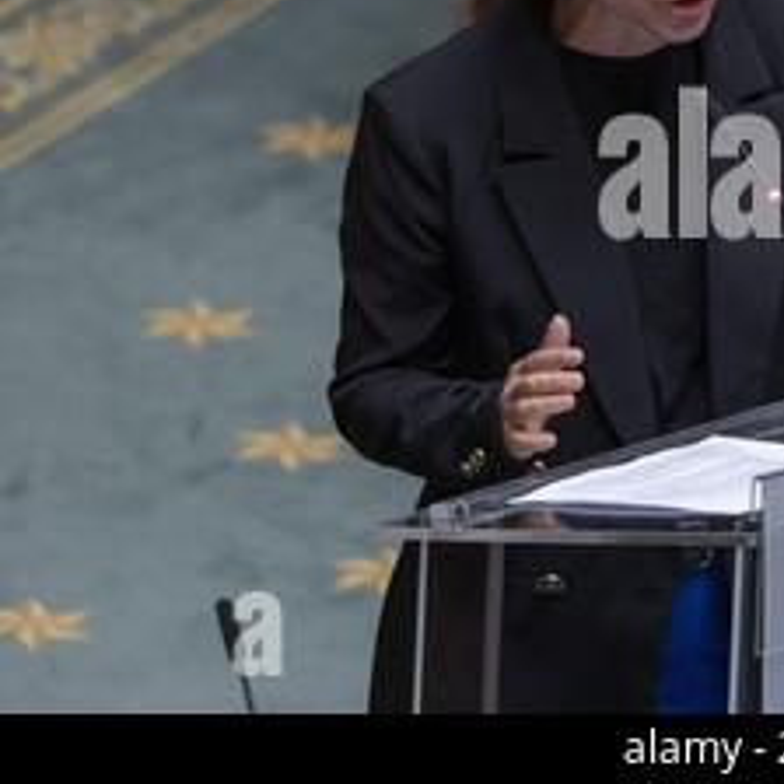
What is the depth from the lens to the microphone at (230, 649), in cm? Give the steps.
Opposite edges: (222, 596), (251, 714)
Physical size across the line of sight ≈ 7.5 cm
Apparent size = sqrt((251 - 222)^2 + (714 - 596)^2) = 122 px
Focal length ≈ 8990 px
Depth = focal length * physical size / apparent size = 8990 * 7.5 / 122 = 552.7 cm
